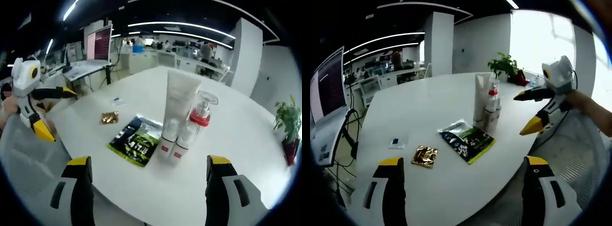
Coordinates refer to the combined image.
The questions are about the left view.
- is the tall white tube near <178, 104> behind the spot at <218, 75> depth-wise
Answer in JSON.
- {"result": false}
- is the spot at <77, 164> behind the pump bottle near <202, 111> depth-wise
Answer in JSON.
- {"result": false}
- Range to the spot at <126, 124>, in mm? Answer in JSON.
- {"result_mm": 318}
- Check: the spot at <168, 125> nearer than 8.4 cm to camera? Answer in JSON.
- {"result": false}
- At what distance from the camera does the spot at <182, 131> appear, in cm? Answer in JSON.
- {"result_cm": 15.5}
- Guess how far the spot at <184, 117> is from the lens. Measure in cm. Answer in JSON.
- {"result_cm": 17.2}
